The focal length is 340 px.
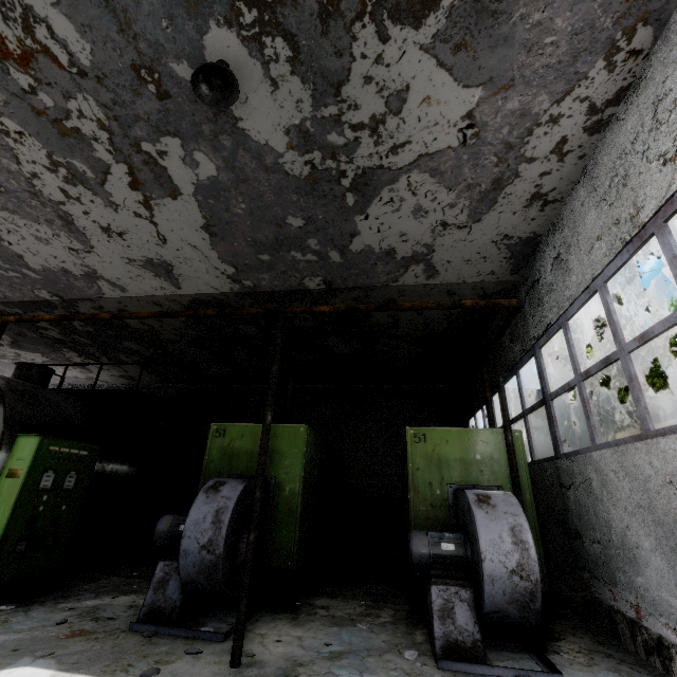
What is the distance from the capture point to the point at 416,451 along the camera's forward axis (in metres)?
6.19

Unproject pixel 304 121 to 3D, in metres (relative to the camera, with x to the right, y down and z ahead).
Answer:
(-0.52, -3.30, 5.14)

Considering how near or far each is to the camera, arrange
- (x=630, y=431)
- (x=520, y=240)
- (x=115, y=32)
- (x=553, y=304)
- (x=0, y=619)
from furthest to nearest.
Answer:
(x=630, y=431), (x=520, y=240), (x=553, y=304), (x=0, y=619), (x=115, y=32)

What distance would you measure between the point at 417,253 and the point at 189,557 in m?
7.05

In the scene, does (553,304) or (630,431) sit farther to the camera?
(630,431)

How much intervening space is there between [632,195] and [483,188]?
7.19 feet

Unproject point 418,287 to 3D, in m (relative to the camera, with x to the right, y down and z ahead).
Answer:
(2.14, -1.37, 9.05)

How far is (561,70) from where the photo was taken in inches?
173

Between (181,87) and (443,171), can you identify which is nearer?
(181,87)

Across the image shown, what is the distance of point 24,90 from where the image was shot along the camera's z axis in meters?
4.93

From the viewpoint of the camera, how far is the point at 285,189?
6.34 metres

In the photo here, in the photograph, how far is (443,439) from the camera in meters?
6.20

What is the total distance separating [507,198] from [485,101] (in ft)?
6.53

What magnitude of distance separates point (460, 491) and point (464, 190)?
5.18 meters

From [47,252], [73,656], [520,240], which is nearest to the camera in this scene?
[73,656]

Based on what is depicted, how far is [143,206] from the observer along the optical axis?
6.89 m

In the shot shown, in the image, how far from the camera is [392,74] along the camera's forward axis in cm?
452

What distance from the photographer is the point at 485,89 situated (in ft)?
15.2

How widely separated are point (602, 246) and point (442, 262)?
130 inches

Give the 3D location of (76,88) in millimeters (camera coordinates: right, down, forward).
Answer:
(-3764, -3597, 4867)

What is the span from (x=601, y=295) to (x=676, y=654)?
4567 mm

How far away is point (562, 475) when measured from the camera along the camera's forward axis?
6.55 m

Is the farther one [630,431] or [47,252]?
[630,431]
